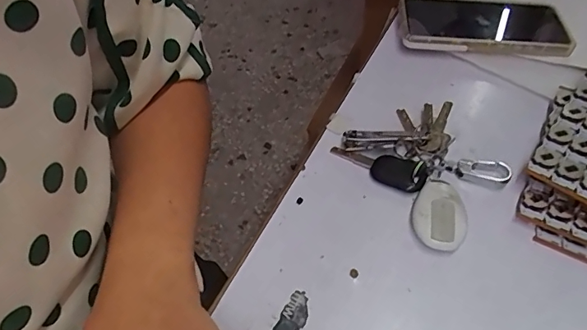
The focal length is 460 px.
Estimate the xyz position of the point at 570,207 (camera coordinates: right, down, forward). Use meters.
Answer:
(0.201, 0.031, 0.330)

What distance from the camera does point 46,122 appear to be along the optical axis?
0.233 meters

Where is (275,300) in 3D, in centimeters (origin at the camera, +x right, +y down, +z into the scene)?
(-1.2, 8.9, 30.0)

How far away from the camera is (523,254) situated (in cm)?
32.3

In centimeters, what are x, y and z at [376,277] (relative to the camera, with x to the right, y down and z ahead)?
(5.7, 7.6, 31.0)

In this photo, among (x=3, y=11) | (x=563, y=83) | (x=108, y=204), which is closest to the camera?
(x=3, y=11)

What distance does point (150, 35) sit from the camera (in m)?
0.308

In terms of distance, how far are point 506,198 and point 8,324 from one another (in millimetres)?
332

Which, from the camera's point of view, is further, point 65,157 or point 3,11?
point 65,157

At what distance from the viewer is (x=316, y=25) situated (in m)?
1.852

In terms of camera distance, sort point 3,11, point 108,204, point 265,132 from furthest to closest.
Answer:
point 265,132 → point 108,204 → point 3,11

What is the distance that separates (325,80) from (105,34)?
138.8cm

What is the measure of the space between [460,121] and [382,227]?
142 millimetres

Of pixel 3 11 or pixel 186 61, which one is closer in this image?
pixel 3 11

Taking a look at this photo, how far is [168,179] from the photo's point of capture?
32.3cm

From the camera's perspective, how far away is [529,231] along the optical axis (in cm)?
33.4

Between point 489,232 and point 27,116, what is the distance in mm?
302

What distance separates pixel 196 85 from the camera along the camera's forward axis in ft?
1.218

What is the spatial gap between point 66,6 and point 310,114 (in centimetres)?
127.4

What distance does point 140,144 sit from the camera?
321 millimetres

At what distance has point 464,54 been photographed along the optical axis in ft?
1.491

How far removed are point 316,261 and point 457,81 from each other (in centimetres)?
25.0

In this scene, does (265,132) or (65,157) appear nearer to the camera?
(65,157)
